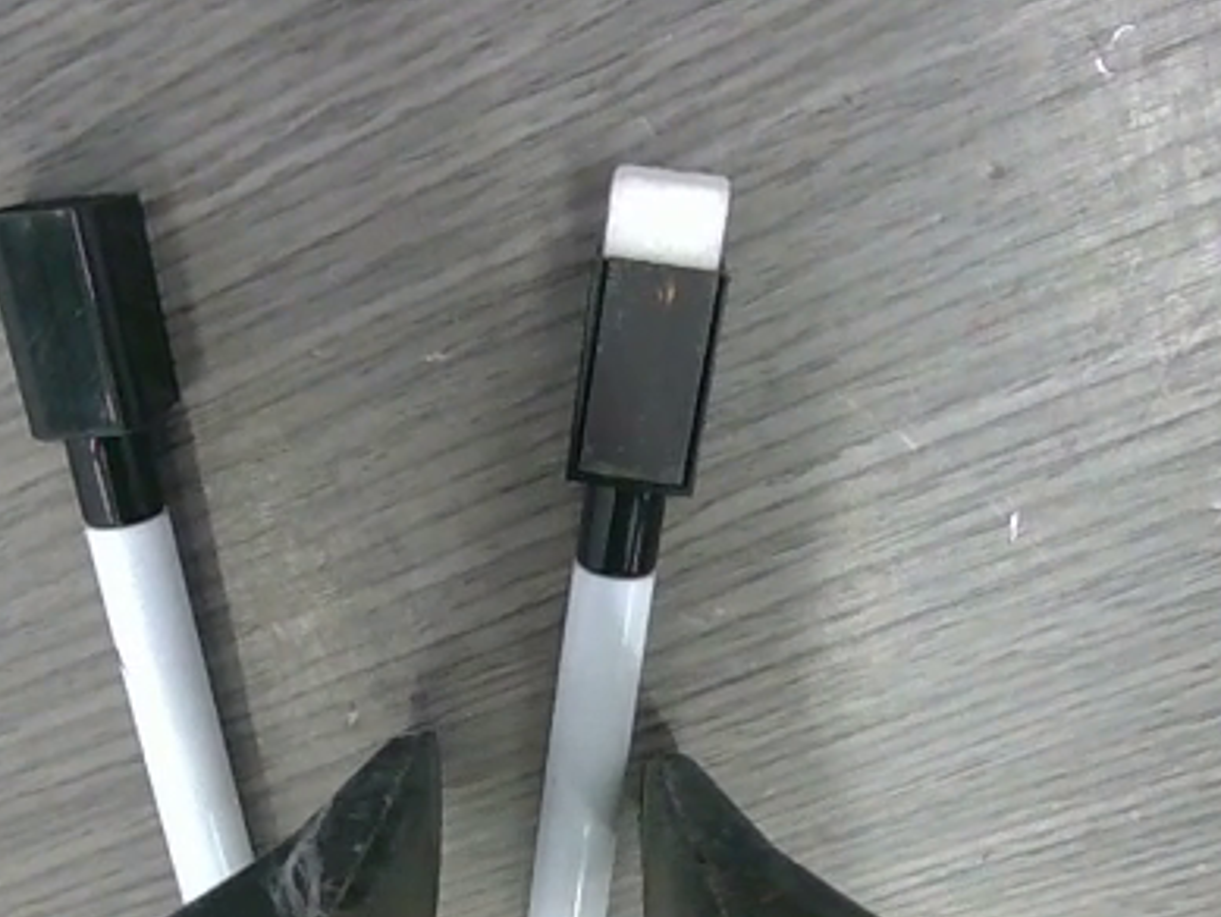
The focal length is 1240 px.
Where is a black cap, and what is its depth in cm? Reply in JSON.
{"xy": [67, 259], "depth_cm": 11.9}
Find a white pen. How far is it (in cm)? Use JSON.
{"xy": [654, 312], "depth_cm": 11.7}
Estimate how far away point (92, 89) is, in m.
0.123
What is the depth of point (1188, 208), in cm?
12.1
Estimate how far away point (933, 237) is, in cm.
12.3
